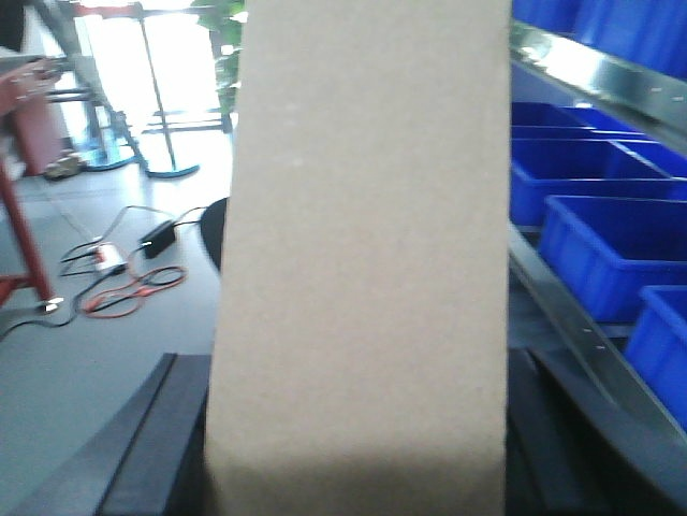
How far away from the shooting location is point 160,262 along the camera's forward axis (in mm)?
2015

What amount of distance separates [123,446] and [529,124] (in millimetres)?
2047

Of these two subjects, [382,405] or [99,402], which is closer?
[382,405]

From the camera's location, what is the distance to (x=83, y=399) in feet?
4.83

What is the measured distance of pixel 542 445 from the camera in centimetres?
8.2

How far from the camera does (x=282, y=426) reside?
8.0 cm

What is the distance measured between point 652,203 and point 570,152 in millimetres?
392

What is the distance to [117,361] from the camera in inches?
62.46

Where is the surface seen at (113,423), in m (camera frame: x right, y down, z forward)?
(-0.036, 0.029, 0.084)

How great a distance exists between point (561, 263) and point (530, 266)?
100 millimetres

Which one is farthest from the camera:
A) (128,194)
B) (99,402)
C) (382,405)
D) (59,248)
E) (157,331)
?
(128,194)

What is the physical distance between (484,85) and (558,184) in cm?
143.5

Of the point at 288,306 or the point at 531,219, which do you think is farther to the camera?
the point at 531,219

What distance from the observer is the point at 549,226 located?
132.9 centimetres

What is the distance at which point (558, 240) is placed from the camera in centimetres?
128.6

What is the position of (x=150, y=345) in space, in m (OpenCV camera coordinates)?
(-0.589, 0.321, 1.637)

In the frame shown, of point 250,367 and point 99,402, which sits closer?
point 250,367

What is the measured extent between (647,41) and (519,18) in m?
0.48

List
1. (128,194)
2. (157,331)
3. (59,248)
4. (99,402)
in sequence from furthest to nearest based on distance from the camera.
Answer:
(128,194), (59,248), (157,331), (99,402)

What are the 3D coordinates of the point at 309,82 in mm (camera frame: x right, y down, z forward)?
(-6, -26, 89)

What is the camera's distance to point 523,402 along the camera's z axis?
9.1 centimetres

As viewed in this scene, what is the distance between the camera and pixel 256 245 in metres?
0.08

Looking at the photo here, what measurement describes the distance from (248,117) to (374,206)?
0.03 metres
